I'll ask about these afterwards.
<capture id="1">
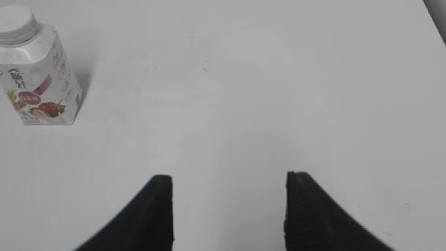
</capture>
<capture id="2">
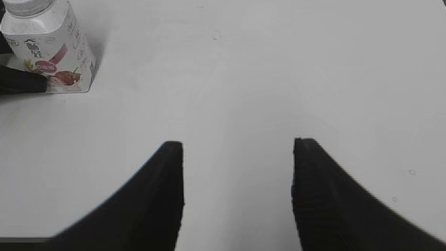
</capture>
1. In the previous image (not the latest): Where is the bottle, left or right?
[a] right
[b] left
[b]
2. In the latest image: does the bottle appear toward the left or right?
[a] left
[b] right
[a]
